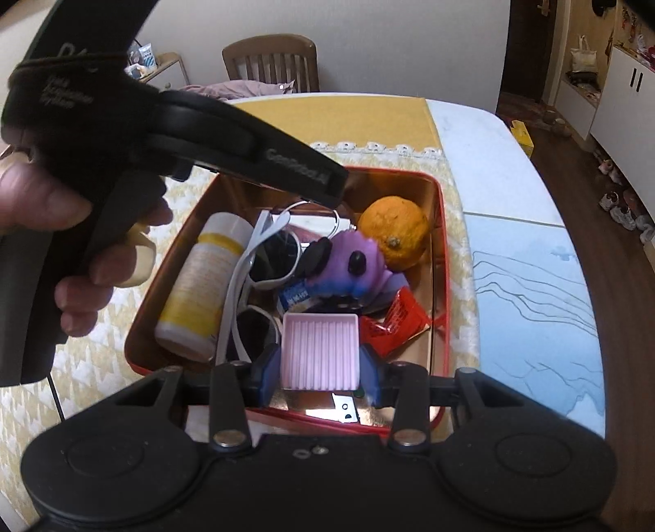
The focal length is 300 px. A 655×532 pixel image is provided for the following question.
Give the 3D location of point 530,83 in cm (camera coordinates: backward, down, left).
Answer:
(-183.6, -177.9, -190.7)

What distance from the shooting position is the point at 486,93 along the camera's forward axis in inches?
35.91

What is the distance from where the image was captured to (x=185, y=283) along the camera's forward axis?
0.189 meters

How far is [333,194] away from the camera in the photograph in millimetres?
124

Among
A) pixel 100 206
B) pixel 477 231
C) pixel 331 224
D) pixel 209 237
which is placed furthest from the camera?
pixel 477 231

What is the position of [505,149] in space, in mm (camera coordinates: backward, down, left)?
(-334, -178, -253)

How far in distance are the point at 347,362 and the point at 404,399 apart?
7.0 centimetres

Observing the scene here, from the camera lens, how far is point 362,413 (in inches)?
7.03

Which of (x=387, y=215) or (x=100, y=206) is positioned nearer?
(x=100, y=206)

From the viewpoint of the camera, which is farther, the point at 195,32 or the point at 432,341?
the point at 195,32

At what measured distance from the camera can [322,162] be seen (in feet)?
0.366

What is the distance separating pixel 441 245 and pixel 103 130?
0.608 feet

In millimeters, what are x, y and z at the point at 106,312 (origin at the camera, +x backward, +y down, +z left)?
(-250, 33, 214)

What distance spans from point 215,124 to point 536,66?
10.245 feet

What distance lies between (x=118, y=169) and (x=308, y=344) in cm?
11.5

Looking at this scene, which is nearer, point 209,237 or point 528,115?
point 209,237

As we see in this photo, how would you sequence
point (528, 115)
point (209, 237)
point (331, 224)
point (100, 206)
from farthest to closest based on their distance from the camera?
point (528, 115), point (331, 224), point (209, 237), point (100, 206)

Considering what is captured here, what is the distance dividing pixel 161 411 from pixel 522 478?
80 mm

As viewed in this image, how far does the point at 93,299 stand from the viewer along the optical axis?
105 mm

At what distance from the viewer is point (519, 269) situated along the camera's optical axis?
0.231m

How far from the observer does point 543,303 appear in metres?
0.209

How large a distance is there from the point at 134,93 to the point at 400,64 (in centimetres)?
117.0

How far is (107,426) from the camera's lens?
0.050 meters
